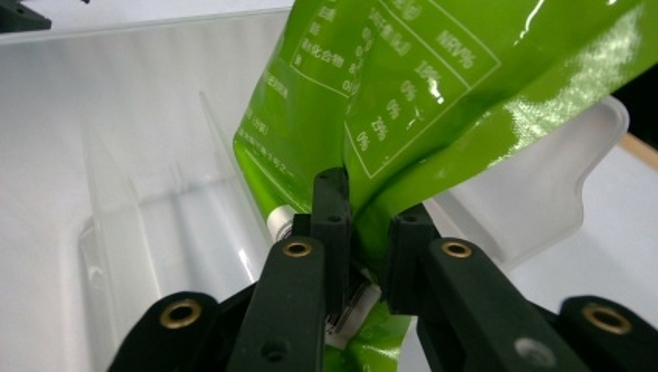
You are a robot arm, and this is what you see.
The spot at pixel <169, 265> appears at a camera distance of 173 millimetres.
Measured from the camera, the spot at pixel <109, 264> is 167 millimetres away.
As the crow flies, the spot at pixel <405, 183> to the spot at pixel <635, 214> is 254 millimetres.
The camera sees the spot at pixel <107, 79> at a depth of 141 millimetres.
Measured from the camera, the spot at pixel <98, 301> is 158 millimetres away.
As the crow flies, the spot at pixel <109, 264> to the spot at pixel <470, 262> is 171 millimetres.
